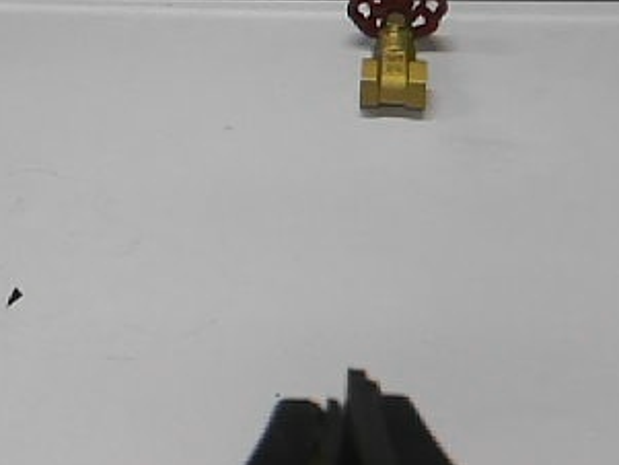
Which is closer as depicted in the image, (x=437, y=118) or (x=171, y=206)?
(x=171, y=206)

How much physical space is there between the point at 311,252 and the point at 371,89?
4.02 inches

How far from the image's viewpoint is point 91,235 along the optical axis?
455 millimetres

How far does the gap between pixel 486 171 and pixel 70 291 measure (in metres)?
0.20

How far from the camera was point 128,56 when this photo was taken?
0.55 m

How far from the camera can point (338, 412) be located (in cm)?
12.2

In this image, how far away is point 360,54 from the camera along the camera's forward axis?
54.5 cm

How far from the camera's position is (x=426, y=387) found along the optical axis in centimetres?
39.5

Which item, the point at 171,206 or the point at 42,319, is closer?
the point at 42,319

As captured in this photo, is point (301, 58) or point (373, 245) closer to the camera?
point (373, 245)

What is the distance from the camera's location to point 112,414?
0.39 m

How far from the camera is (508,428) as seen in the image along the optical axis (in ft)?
1.25

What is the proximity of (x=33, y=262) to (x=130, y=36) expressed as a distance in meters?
0.17

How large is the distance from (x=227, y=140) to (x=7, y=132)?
0.357 ft

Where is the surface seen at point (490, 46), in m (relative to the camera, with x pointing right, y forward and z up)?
(0.099, 0.548, 0.102)

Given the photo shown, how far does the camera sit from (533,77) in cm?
52.9

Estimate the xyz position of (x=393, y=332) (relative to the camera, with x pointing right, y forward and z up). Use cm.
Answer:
(3.5, 41.4, -4.1)

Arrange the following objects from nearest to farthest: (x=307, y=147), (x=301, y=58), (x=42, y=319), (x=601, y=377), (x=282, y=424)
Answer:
(x=282, y=424) → (x=601, y=377) → (x=42, y=319) → (x=307, y=147) → (x=301, y=58)

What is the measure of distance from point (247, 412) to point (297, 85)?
0.20 m

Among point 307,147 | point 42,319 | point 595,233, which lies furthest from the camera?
point 307,147

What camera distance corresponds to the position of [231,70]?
0.54m

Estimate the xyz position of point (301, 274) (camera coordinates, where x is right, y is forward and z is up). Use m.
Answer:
(-0.004, 0.437, -0.018)

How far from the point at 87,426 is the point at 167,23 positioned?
0.865ft
